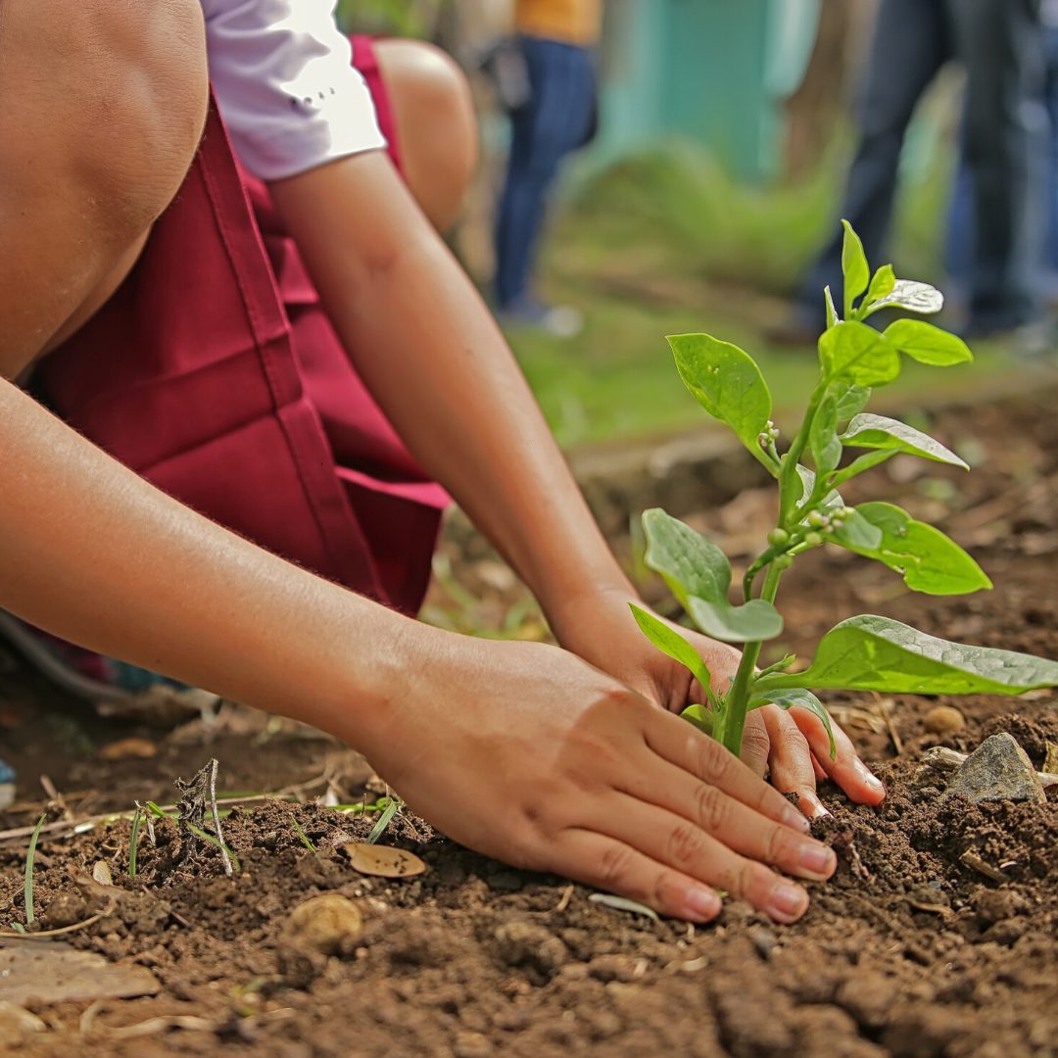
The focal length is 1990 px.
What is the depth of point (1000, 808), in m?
1.604
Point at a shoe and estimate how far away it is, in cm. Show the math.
Location: (543, 318)
Endpoints: (497, 313), (583, 322)
Size in pixels = √((583 - 497)² + (322 - 313)²) = 86 px
Real size ≈ 20.0 cm
Distance from the camera = focal length · real size / size in pixels = 1990 · 20.0 / 86 = 462.8 cm
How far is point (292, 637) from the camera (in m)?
1.522
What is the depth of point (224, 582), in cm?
152.3
